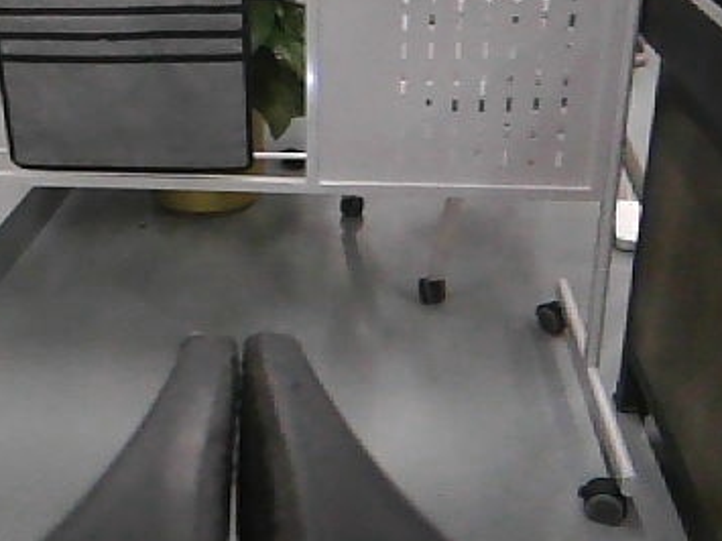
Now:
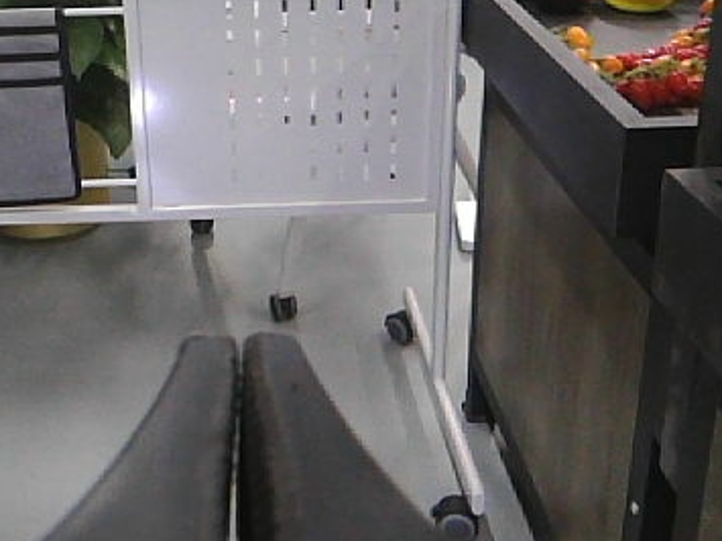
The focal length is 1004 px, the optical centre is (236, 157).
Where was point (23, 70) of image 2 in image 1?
[208, 46]
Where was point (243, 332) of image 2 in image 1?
[393, 311]
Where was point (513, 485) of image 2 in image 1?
[663, 473]
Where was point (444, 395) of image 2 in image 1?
[596, 383]
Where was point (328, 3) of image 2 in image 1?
out of view
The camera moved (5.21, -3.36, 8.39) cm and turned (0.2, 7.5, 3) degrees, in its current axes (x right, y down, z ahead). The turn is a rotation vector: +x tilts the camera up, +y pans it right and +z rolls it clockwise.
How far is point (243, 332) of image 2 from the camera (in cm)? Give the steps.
Match in image 1: (393, 311)
Lens distortion: small
Corrected for the turn = (393, 311) rotated by (-0.2, -7.5, -3) degrees = (268, 308)
Disparity in x = 268 − 243 = 25 px
Pixels from centre = 268 − 236 = 32 px
Depth = (focal length × move right − pixels from centre × move ahead) / disparity = (1004 × 5.21 − 32 × 8.39) / 25 = (5230.84 − 268.48) / 25 = 4962.36 / 25 = 198.5 cm
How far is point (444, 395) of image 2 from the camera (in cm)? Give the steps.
Match in image 1: (596, 383)
Lens distortion: small
Corrected for the turn = (596, 383) rotated by (-0.2, -7.5, -3) degrees = (465, 363)
Disparity in y = 363 − 395 = -32 px
Pixels from centre = 363 − 157 = 206 px
Depth = (focal length × move down − pixels from centre × move ahead) / disparity = (1004 × (-3.36) − 206 × 8.39) / (-32) = (-3373.44 − 1728.34) / (-32) = -5101.78 / (-32) = 159.4 cm
